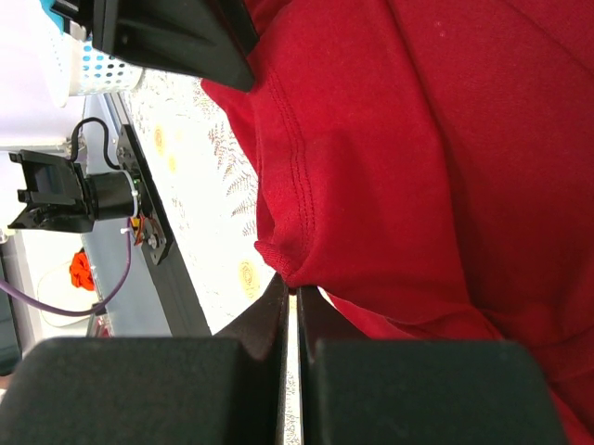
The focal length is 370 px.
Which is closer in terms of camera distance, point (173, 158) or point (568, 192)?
point (568, 192)

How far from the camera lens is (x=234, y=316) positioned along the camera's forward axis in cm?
34.6

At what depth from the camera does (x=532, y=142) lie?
0.136 metres

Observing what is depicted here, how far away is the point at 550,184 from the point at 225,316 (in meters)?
0.301

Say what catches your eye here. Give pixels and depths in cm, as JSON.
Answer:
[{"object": "red cloth", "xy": [418, 167], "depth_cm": 16.0}]

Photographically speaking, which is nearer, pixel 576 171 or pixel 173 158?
pixel 576 171

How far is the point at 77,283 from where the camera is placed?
1.994 meters

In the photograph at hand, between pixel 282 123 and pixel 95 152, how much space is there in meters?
0.595

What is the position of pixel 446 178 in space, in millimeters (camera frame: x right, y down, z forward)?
(65, -21, 157)

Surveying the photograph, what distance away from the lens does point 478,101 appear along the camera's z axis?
147mm

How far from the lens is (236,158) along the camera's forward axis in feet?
0.988

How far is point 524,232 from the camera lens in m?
0.143

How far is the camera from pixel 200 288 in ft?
1.297

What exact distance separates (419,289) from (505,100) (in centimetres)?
8.1

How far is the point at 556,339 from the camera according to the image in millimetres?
137

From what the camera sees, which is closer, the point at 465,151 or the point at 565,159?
the point at 565,159

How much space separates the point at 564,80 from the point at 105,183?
1.525ft

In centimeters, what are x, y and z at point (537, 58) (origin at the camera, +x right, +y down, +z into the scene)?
(8.7, -6.1, 13.0)
